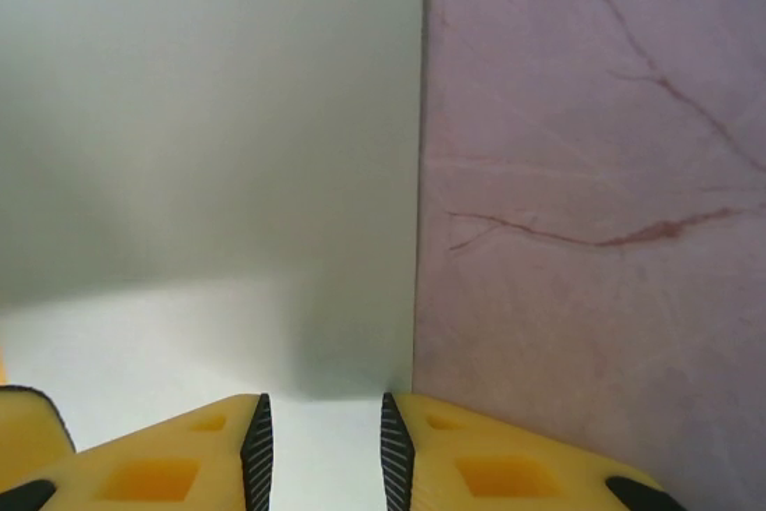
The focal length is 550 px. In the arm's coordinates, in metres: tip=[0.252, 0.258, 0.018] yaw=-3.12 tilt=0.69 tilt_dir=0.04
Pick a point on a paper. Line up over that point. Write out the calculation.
Paper: at (158, 76)
Spot straight below the gripper: (355, 392)
Gap right in the picture ≈ -0.043 m
Gap up in the picture ≈ 0.052 m
Picture right, in the arm's axes = (cos(yaw), sin(yaw)) = (cos(-3.12), sin(-3.12)) = (-1.000, -0.022)
Picture up, in the arm's axes = (-sin(yaw), cos(yaw)) = (0.022, -1.000)
Move = gap right × picture right + gap up × picture up = -0.043 × (-1.000, -0.022) + 0.052 × (0.022, -1.000) = (0.044, -0.051) m
Goal = tip + move = (0.252, 0.258) + (0.044, -0.051) = (0.296, 0.207) m
Distance to move = √(0.044² + (-0.051)²) = 0.067 m
Lined up before the move (within 0.02 m)? 0.067 ≥ 0.02, so no
